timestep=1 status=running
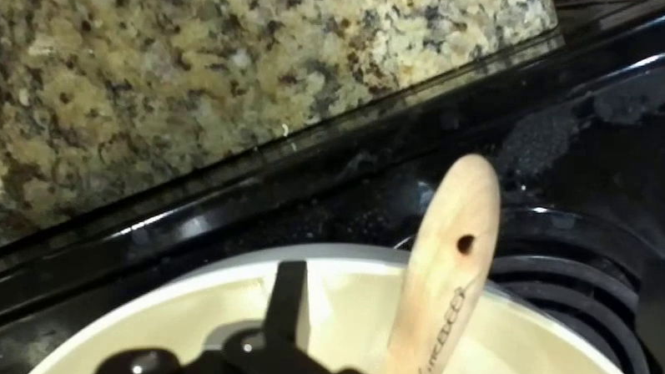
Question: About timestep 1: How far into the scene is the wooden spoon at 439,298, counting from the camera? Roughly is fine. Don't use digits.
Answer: Seventeen centimetres.

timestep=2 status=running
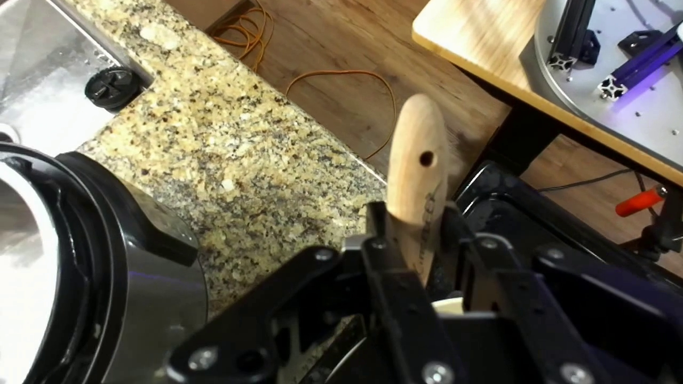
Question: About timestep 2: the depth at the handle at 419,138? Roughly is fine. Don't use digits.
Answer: Fourteen centimetres.

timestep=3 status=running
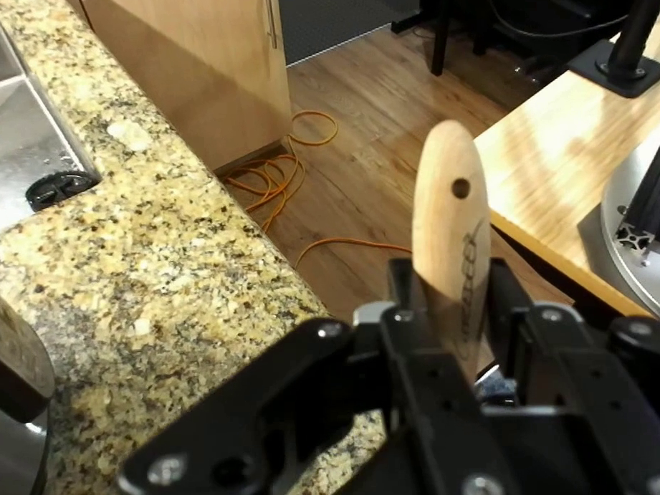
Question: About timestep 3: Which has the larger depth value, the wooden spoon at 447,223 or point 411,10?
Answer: Point 411,10.

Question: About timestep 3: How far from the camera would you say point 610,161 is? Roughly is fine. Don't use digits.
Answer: Forty-nine centimetres.

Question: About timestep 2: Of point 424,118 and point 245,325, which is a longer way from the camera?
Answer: Point 424,118.

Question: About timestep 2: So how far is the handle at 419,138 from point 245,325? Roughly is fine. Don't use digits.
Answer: Nine centimetres.

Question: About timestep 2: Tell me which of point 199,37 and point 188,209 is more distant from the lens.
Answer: Point 199,37.

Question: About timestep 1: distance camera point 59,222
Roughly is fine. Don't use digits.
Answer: Thirty-two centimetres.

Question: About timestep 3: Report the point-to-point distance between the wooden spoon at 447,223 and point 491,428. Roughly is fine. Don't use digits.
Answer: Seven centimetres.

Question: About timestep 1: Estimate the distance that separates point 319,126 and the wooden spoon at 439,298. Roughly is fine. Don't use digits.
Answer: Fourteen centimetres.

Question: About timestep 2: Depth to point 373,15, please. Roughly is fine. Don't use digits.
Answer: One hundred sixty-one centimetres.

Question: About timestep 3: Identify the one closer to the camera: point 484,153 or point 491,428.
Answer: Point 491,428.

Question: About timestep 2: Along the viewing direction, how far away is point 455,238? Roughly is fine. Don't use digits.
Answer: Fourteen centimetres.

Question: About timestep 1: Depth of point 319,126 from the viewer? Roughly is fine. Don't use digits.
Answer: Twenty-nine centimetres.

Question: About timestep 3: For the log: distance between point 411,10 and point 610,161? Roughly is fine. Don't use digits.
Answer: Two hundred eight centimetres.

